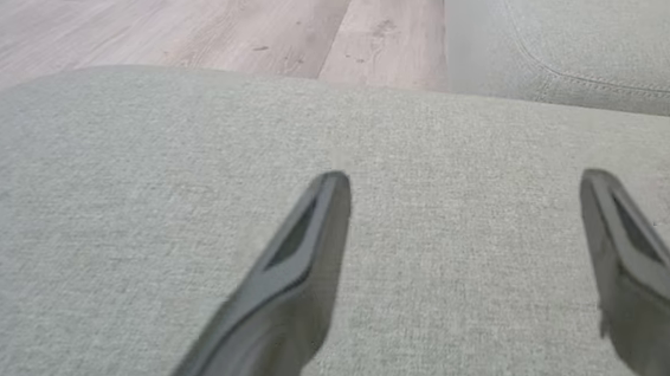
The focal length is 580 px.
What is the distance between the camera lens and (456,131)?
32.2cm

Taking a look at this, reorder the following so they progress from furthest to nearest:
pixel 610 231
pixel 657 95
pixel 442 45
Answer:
pixel 442 45
pixel 657 95
pixel 610 231

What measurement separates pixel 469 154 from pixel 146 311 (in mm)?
167

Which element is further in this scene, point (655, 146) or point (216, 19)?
point (216, 19)

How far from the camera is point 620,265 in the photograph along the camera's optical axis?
76 millimetres

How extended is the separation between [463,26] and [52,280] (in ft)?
2.593

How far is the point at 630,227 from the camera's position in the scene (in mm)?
81

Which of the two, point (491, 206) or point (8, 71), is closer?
point (491, 206)

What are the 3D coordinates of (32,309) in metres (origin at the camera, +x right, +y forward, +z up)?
(-0.097, 0.215, -0.039)

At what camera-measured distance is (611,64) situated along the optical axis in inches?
19.93

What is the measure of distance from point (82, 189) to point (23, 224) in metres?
0.027

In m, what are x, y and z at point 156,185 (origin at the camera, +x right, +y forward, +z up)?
(-0.075, 0.274, 0.002)

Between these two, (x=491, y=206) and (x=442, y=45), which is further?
(x=442, y=45)

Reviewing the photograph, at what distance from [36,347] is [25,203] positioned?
8.5 cm

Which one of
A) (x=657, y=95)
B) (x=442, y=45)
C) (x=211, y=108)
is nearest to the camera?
(x=211, y=108)

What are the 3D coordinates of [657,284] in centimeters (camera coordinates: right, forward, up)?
(4.3, 7.1, -1.3)

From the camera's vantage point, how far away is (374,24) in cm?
152.4

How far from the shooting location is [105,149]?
0.996 ft

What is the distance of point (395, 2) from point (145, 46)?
0.717 meters

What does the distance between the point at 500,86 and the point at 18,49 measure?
1.052 m

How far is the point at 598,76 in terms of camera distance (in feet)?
1.642

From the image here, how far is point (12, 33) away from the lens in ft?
4.364

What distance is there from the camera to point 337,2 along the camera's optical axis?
1.634 meters
